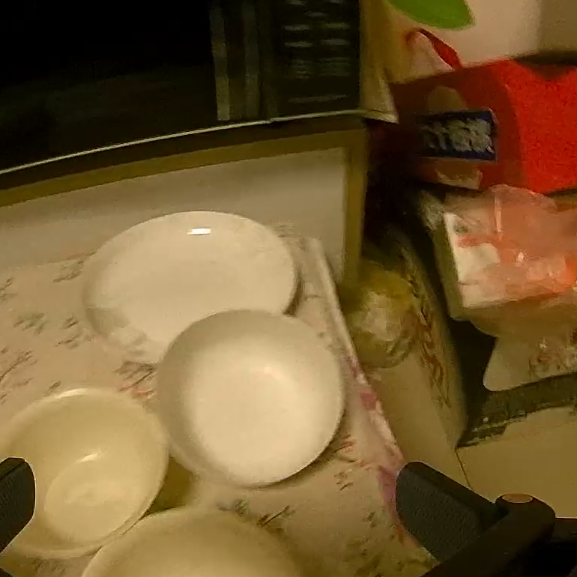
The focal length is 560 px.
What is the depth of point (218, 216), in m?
0.472
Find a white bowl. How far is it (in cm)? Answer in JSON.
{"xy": [252, 400], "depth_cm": 35.2}
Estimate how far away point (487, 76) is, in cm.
43.2
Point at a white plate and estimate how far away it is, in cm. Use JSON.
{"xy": [180, 268], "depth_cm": 47.0}
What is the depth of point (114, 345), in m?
0.414
